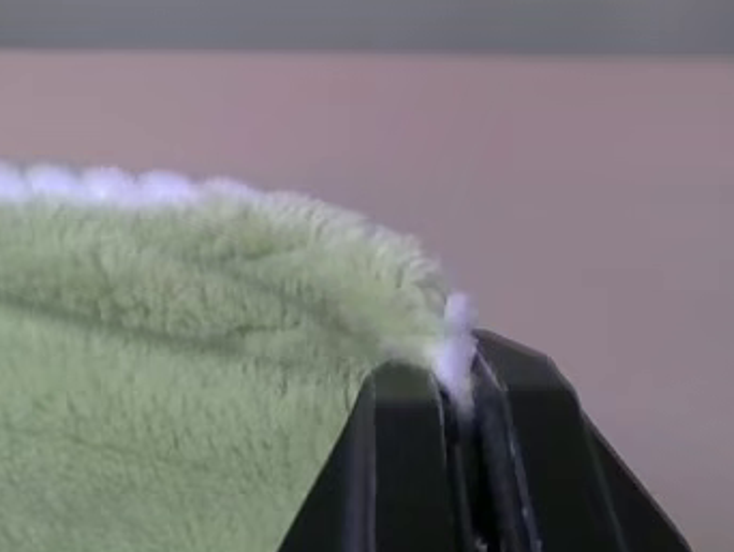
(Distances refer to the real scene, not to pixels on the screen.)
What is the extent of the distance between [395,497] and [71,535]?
0.064m

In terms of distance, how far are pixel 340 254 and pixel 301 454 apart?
0.085ft

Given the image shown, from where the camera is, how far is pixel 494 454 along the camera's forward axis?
0.237 feet

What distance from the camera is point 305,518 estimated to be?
0.227 ft

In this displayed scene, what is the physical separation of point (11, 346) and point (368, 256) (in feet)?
0.163

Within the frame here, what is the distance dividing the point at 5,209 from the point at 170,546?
0.159 ft

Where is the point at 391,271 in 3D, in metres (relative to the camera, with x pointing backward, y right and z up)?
(-0.096, 0.003, 0.000)

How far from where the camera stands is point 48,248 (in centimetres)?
10.5

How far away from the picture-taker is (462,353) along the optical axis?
0.089 m

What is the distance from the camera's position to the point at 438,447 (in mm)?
72

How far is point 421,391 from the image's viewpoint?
80 mm

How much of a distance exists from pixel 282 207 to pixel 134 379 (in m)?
0.029

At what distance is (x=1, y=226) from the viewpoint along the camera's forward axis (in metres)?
0.107

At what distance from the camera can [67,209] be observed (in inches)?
4.19

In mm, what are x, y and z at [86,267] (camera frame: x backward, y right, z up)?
(-104, -34, 1)

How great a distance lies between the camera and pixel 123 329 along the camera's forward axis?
0.106 metres

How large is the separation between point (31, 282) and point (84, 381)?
0.014 meters

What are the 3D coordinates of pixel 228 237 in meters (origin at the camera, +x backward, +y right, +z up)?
(-0.099, -0.016, 0.004)
